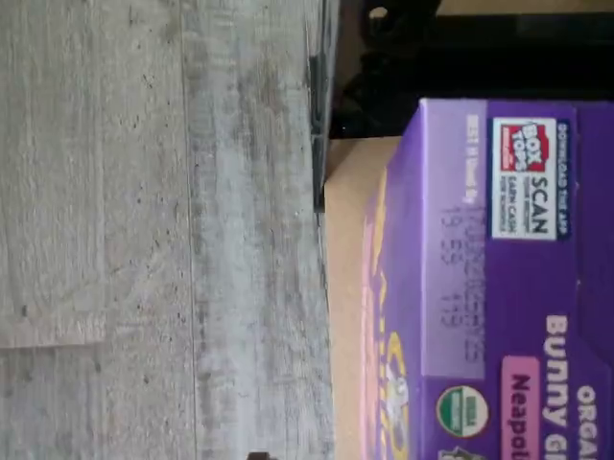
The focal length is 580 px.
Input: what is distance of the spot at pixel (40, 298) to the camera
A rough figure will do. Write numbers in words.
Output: Three hundred eighty-seven millimetres.
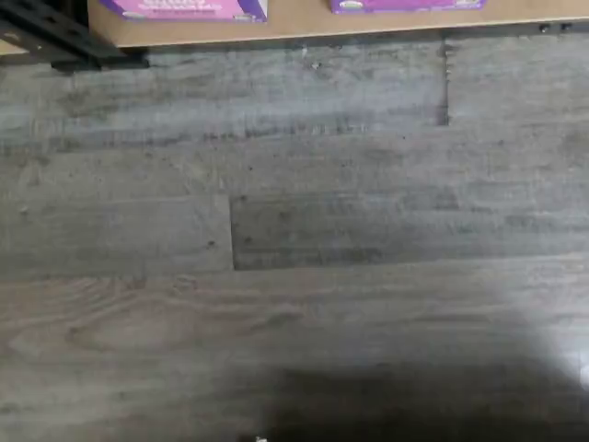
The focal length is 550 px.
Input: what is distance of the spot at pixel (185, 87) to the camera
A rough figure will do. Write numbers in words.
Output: Six hundred sixteen millimetres.
